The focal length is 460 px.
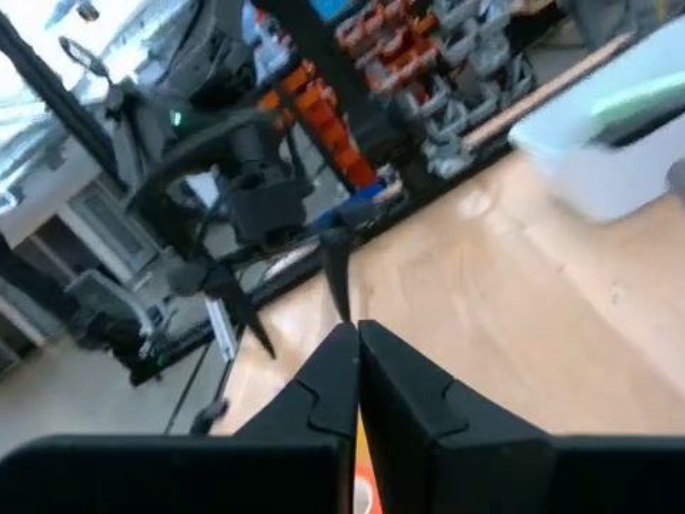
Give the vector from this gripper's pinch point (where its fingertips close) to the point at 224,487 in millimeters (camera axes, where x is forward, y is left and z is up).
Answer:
(-75, 11, 1)

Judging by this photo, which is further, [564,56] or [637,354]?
[564,56]

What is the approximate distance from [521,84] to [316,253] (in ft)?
5.674

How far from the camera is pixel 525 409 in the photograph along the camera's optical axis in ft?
1.031

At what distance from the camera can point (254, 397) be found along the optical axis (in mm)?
543

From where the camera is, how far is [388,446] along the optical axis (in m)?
0.078

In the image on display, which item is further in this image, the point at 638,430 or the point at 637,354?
the point at 637,354

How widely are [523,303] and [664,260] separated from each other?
10.2 cm

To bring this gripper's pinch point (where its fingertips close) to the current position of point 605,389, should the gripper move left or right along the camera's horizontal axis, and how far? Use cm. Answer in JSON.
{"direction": "right", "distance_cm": 15.8}

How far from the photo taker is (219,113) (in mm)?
374

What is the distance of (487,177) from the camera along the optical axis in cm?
64.9

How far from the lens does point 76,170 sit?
4282 mm

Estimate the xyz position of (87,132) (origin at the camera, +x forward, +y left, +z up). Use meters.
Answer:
(0.644, 0.372, 0.182)

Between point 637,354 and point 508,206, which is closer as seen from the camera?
point 637,354

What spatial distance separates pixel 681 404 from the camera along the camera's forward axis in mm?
261

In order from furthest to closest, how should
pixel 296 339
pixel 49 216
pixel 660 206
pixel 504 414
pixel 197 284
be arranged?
1. pixel 49 216
2. pixel 296 339
3. pixel 660 206
4. pixel 197 284
5. pixel 504 414

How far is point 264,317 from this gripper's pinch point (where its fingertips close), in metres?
0.641

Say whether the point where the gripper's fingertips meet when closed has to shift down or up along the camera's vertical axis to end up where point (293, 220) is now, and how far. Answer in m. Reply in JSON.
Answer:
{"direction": "up", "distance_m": 0.046}

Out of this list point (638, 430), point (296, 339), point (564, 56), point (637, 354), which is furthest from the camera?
point (564, 56)

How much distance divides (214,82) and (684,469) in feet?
1.266

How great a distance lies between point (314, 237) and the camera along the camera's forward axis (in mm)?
392

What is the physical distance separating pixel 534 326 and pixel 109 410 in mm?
3697

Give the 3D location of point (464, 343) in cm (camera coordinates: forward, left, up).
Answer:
(40.4, -10.4, -7.4)

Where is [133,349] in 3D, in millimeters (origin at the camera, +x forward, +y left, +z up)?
(827, 389, -171)

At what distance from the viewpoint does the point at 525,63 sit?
211.6 centimetres

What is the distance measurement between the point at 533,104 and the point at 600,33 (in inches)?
84.32

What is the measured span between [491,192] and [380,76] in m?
1.777
